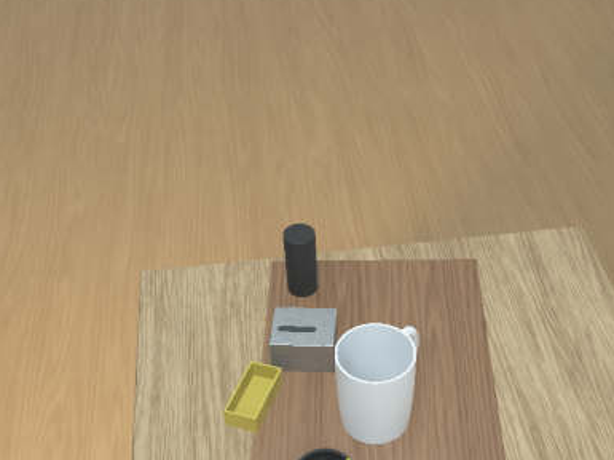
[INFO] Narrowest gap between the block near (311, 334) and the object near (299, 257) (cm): 5 cm
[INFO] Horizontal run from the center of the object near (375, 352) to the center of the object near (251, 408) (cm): 12 cm
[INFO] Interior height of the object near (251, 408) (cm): 2 cm
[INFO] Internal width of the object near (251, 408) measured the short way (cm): 3 cm
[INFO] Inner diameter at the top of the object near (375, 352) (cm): 7 cm
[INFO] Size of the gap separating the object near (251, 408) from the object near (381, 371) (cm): 7 cm
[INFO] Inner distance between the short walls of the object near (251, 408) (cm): 6 cm
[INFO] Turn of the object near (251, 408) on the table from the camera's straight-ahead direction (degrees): 23°
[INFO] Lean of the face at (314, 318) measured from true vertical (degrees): 89°
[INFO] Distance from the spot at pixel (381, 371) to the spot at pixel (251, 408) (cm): 13 cm
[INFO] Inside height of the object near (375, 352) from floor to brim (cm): 9 cm
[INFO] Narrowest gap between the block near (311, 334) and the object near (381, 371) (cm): 3 cm
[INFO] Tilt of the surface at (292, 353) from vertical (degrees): 1°
